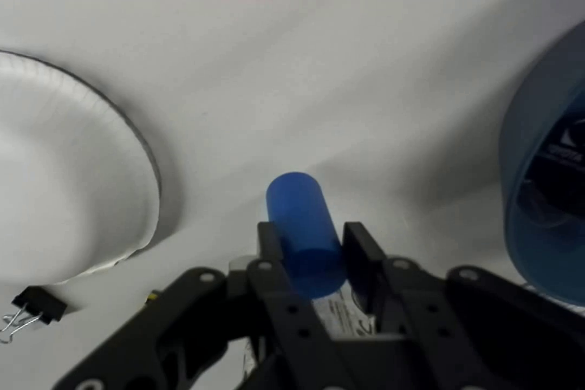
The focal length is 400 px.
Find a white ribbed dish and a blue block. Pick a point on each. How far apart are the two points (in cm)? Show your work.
White ribbed dish: at (17, 168), depth ≈ 18.8 cm
Blue block: at (303, 227), depth ≈ 16.7 cm
Gap in the image plane ≈ 13.5 cm
Depth gap = 18.8 - 16.7 = 2.1 cm
Distance = √(gap in the image plane² + depth gap²) = √(13.5² + 2.1²) = 13.7 cm
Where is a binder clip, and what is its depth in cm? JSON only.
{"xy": [40, 305], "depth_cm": 29.5}
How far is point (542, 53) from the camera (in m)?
0.199
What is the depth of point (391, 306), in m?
0.111
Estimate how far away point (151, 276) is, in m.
0.293
